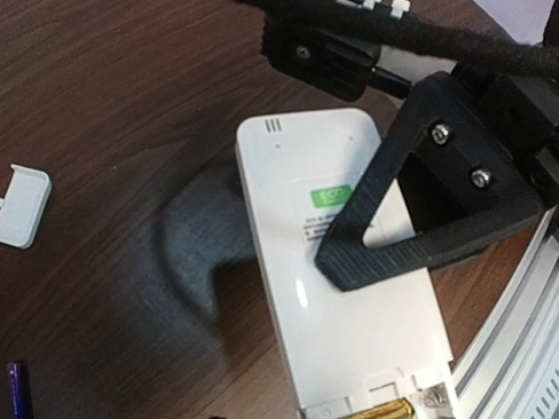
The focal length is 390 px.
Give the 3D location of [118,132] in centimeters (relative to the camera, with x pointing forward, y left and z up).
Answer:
(27.1, 12.1, 5.9)

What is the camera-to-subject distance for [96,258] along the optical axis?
0.236 m

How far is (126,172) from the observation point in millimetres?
262

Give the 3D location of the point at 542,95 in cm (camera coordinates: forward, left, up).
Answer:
(10.7, -8.9, 4.1)

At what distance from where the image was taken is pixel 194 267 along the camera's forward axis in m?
0.249

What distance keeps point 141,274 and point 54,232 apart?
0.230 feet

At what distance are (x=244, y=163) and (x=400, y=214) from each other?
5.7cm

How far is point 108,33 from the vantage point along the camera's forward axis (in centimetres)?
30.3

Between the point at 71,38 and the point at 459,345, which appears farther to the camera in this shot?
the point at 71,38

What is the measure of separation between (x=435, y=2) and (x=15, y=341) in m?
0.575

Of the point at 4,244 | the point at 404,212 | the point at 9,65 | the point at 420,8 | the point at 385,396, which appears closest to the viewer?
the point at 385,396

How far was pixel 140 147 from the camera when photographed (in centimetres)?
27.1

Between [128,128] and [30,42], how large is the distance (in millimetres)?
149

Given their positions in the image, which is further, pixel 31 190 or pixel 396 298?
pixel 31 190

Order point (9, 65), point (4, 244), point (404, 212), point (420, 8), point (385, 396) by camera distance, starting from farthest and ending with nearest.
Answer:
point (420, 8)
point (9, 65)
point (4, 244)
point (404, 212)
point (385, 396)

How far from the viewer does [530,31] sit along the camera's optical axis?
45.7 cm

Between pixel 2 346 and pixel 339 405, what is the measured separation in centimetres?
22.6

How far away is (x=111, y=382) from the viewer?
210 millimetres

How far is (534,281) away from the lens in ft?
1.022

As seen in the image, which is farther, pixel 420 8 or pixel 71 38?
pixel 420 8

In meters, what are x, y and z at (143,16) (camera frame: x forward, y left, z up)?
(0.318, 0.128, 0.181)

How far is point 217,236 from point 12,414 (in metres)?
0.190

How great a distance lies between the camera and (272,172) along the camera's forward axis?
0.131m
